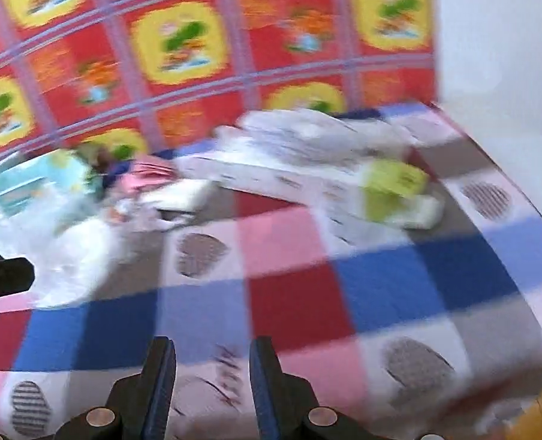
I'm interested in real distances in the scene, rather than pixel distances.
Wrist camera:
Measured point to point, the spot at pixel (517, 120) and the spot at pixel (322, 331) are 45.4 cm apart.
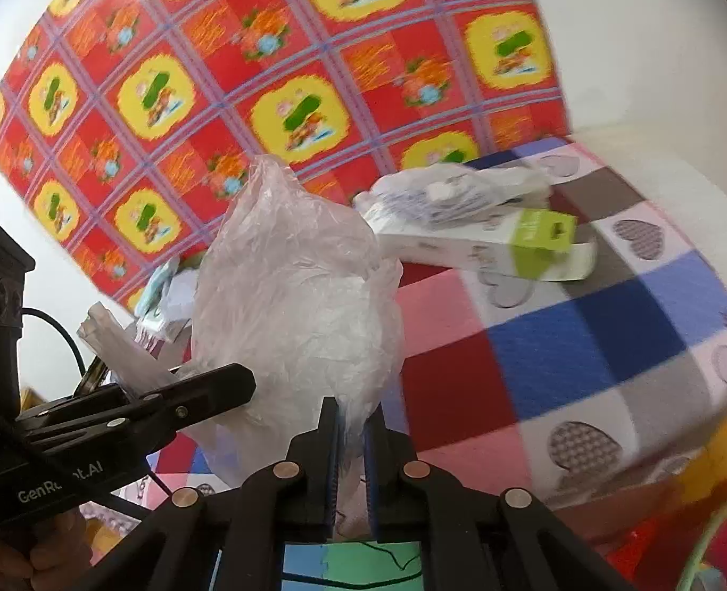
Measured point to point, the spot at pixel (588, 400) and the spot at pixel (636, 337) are 6.4 cm apart.
